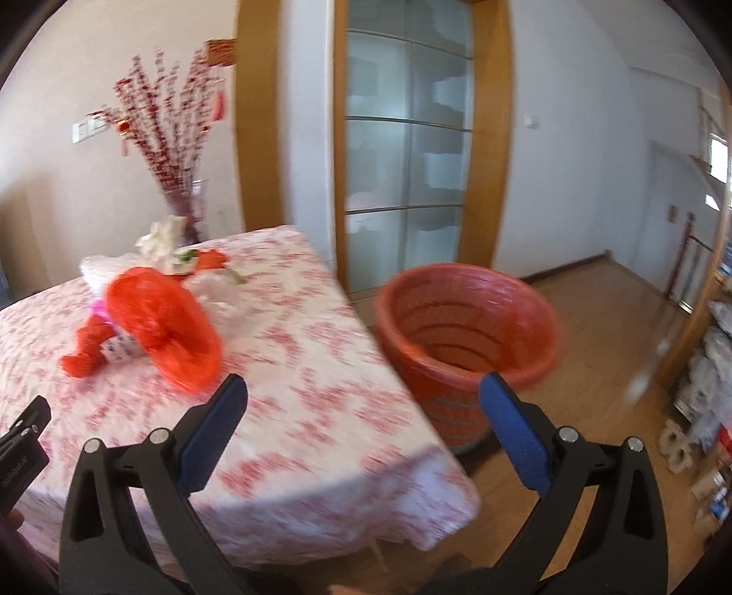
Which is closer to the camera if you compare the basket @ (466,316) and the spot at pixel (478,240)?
the basket @ (466,316)
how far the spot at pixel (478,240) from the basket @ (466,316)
1.315m
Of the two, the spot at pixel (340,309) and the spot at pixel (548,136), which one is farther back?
the spot at pixel (548,136)
